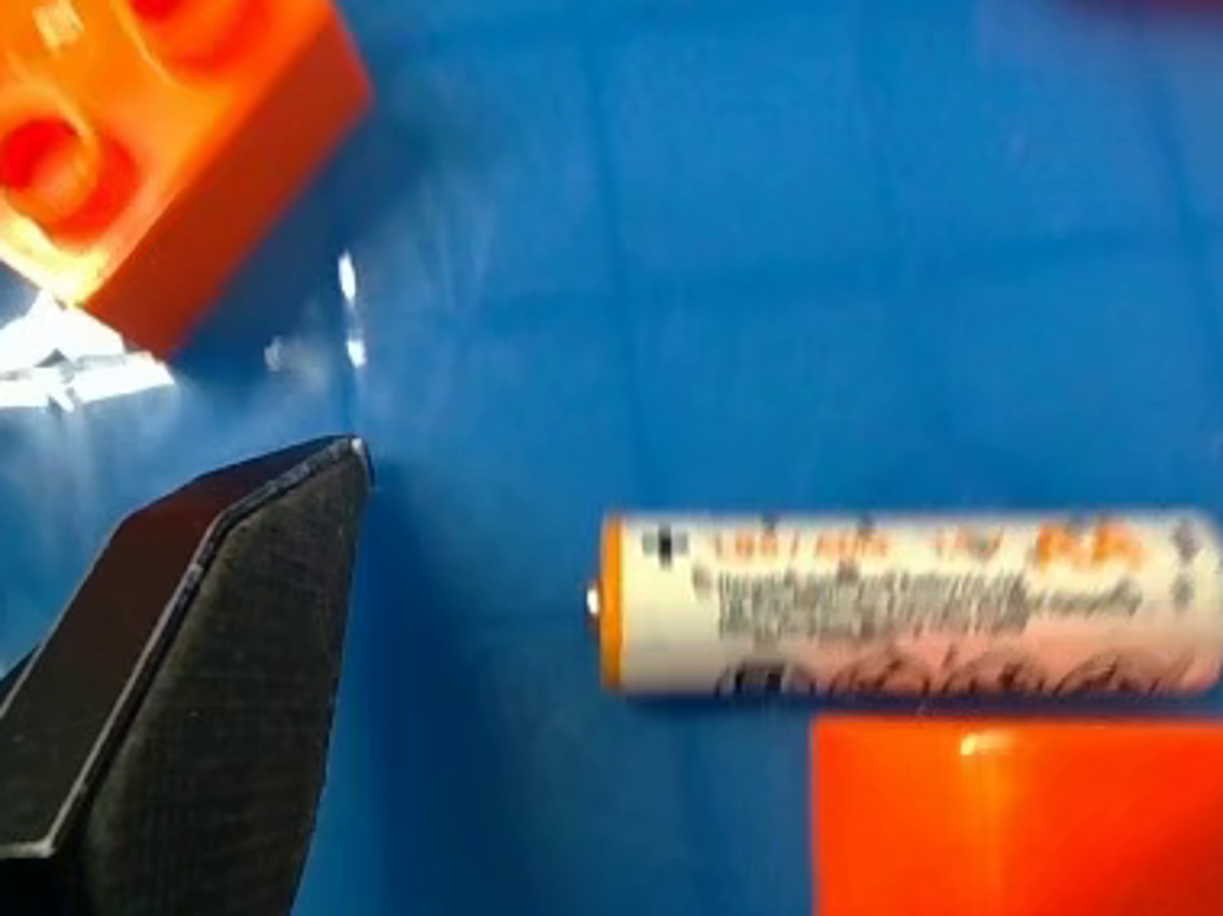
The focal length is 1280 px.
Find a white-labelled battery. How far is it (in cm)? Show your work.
Position in the image: (1111, 601)
Opposite edges: (914, 519), (915, 699)
Size in the image = sqrt((915 - 914)^2 + (699 - 519)^2) = 180 px
Actual size ≈ 1.4 cm
Depth = focal length * actual size / size in the image = 1280 * 1.4 / 180 = 10.0 cm
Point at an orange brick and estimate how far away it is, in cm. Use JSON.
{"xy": [79, 62], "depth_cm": 9.7}
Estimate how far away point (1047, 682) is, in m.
0.097
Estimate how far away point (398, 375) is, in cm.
11.1
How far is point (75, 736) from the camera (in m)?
0.062
